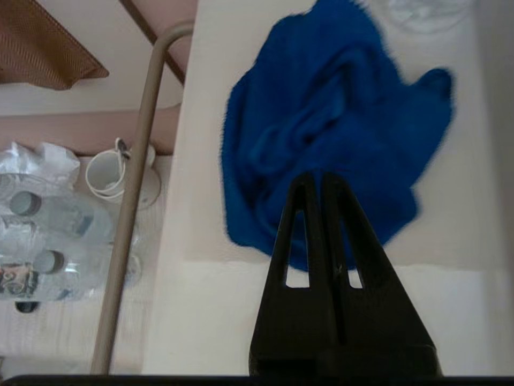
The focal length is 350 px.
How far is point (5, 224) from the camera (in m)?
0.510
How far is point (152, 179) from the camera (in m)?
0.710
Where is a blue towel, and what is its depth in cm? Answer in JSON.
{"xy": [327, 114], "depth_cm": 16.9}
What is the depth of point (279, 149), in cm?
18.3
